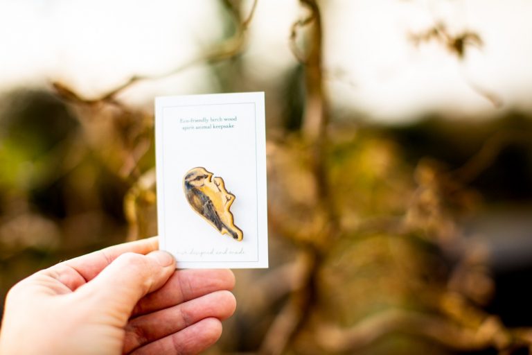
Input: dist the bird brooch located at (211,200) to the white card located at (204,193)?
Output: approx 0.5 cm
Input: how far away is the bird brooch located at (211,200) from the camera in this shot
Output: About 26.2 cm.
Input: what is distance of the white card located at (204,193) to the camera
Output: About 26.2 cm from the camera.
Input: Give the depth of the surface at (223,292) relative to the camera.
Output: 27.7 cm.
Input: What distance separates the surface at (212,222) from the camera?
Output: The camera is 26.2 cm from the surface at (212,222).
Input: Estimate the camera's range to the surface at (185,231).
Output: It's roughly 26.7 cm from the lens.
Input: is the camera less than 17 cm away from the surface at (196,127)
Output: No
